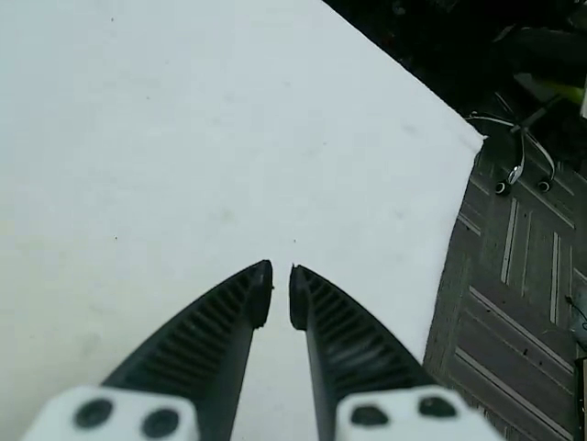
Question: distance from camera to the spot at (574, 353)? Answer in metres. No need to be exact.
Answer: 1.52 m

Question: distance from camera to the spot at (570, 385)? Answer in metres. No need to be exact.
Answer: 1.44 m

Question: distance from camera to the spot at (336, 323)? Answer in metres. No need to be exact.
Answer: 0.10 m

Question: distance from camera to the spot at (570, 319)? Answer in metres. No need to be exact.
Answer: 1.60 m

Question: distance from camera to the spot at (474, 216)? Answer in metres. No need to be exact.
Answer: 1.65 m

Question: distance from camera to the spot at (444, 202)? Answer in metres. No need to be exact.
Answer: 0.38 m

